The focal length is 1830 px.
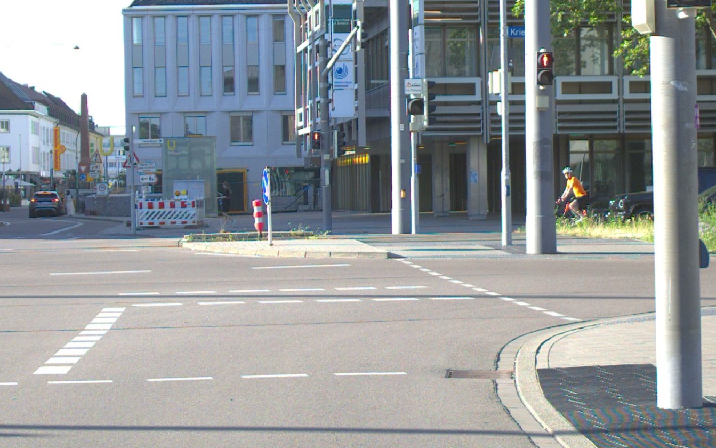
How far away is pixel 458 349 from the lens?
15427 mm

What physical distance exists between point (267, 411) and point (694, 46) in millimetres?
58267

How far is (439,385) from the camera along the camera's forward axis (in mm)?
13012

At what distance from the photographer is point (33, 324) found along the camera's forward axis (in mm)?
18243

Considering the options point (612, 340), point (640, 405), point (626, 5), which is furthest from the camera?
point (626, 5)

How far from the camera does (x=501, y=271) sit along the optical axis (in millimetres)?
25811

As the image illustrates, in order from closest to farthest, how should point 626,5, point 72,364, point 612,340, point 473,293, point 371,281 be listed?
point 72,364
point 612,340
point 473,293
point 371,281
point 626,5

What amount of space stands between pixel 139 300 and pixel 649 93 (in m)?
47.5

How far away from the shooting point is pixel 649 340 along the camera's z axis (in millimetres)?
15982

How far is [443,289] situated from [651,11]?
45.3 meters

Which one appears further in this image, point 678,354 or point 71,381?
point 678,354

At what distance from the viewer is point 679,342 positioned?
622 inches

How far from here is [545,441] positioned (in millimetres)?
10496

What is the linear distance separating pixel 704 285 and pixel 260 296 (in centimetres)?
595

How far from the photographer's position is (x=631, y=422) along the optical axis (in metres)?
11.0

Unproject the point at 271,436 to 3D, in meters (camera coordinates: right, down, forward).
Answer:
(-0.50, 1.21, 10.50)

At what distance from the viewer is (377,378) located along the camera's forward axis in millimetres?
13370

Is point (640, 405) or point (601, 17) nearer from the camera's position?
point (640, 405)

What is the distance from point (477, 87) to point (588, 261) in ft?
130

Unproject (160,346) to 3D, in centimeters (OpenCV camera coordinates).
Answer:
(-171, 105, 1578)

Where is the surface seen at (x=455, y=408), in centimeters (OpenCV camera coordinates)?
(63, 117, 1175)

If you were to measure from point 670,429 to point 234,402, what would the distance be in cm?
289

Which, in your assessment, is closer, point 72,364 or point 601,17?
point 72,364
